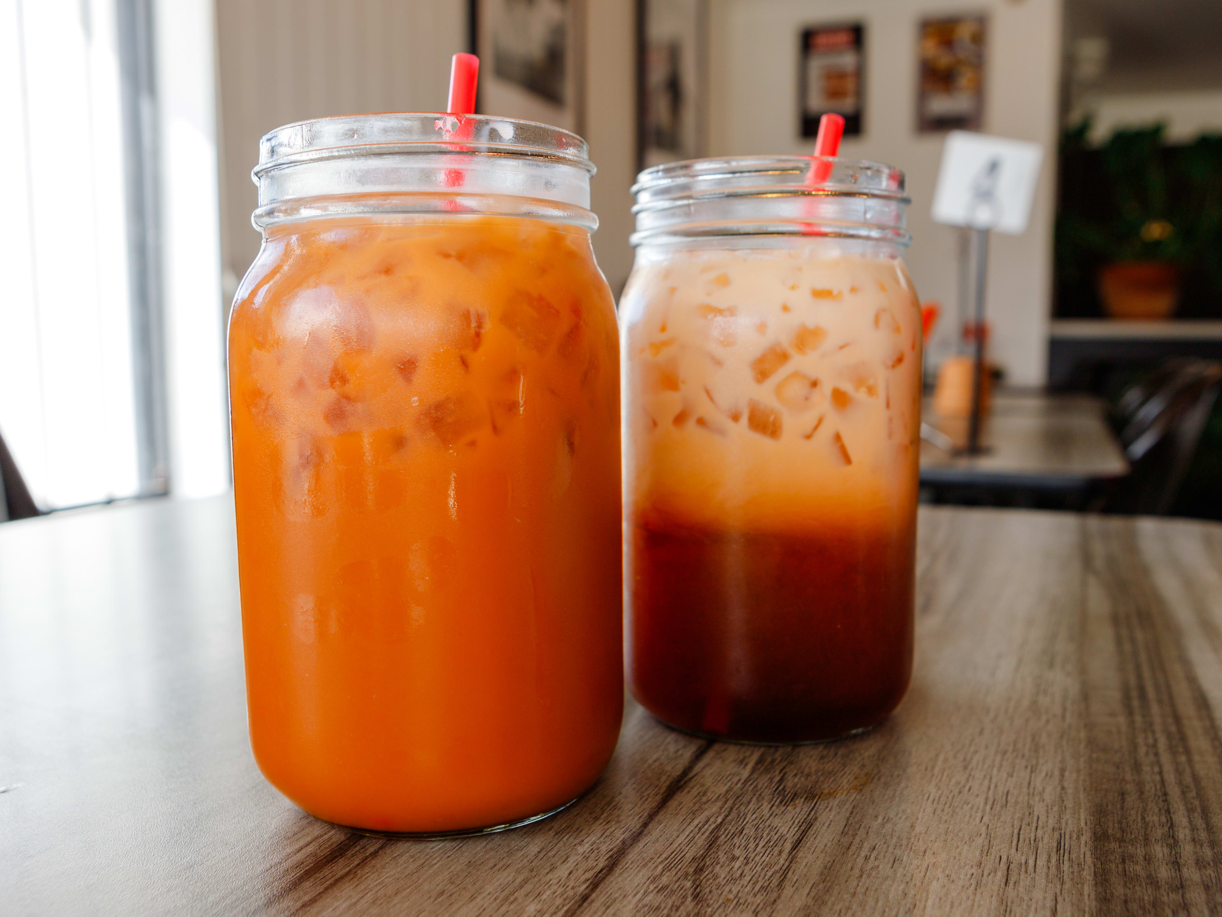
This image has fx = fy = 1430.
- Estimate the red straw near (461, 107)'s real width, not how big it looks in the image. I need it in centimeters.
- roughly 0.7 centimeters
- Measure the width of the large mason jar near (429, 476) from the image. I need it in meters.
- roughly 0.098 meters
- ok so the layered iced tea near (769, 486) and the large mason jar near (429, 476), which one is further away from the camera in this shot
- the layered iced tea
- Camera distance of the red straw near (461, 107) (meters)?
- roughly 0.377 meters
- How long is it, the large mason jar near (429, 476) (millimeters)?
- roughly 185 millimeters
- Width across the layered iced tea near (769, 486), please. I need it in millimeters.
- roughly 86 millimeters
